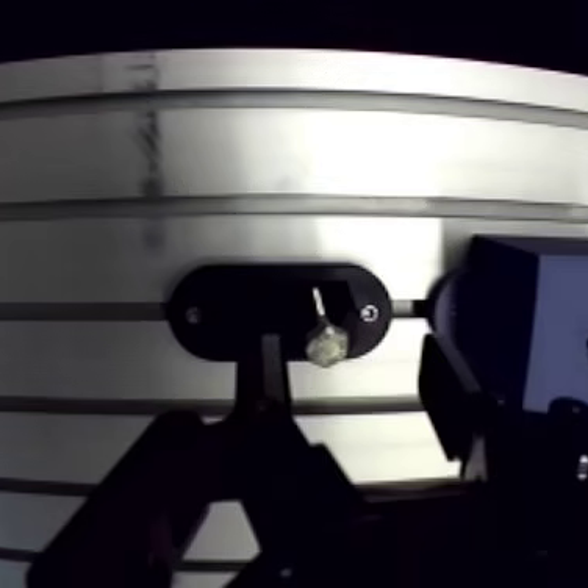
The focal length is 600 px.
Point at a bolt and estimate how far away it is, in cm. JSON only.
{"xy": [322, 335], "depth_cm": 23.6}
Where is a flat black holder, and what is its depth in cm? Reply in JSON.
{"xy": [215, 308], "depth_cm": 27.3}
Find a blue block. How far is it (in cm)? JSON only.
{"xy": [559, 313], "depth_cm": 21.5}
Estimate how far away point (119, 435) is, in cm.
29.9
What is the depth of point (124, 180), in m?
0.272
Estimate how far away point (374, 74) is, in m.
0.263
